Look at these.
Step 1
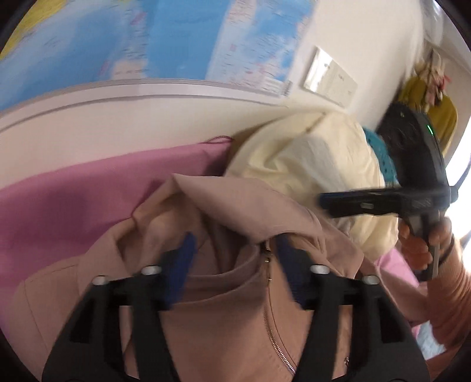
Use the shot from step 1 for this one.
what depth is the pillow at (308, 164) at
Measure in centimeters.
22.7
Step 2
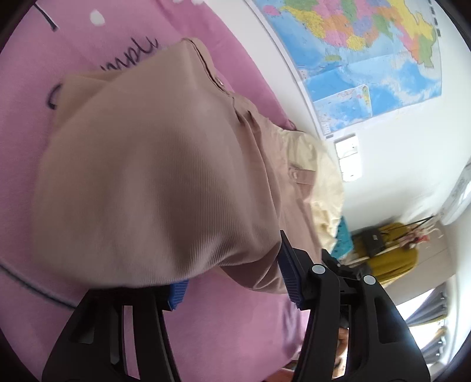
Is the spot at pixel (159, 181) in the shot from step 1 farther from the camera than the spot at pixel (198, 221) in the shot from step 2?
yes
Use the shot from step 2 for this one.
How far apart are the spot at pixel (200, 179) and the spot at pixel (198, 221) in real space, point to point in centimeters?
1.8
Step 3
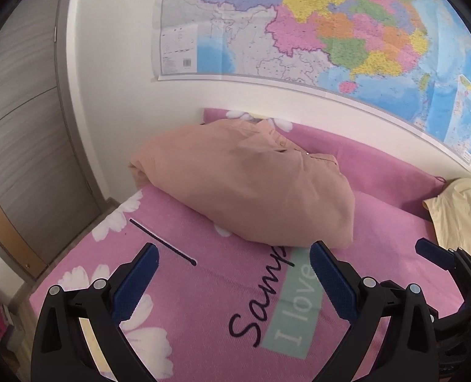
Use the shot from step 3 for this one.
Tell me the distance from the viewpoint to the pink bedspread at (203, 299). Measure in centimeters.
15.7
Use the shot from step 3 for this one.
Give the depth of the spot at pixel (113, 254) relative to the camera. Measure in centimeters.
18.2
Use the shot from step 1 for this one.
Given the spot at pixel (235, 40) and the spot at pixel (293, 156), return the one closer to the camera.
spot at pixel (235, 40)
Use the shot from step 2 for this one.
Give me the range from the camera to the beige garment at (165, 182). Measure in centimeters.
7.3
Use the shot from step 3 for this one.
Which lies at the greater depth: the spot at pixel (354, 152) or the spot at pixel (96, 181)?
spot at pixel (96, 181)
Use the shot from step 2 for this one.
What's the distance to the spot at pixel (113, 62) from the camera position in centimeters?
10.1
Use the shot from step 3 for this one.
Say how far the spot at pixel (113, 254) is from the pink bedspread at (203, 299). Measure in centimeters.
12.1
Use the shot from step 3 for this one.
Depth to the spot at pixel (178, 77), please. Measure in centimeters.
40.4
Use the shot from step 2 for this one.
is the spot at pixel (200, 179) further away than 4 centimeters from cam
yes
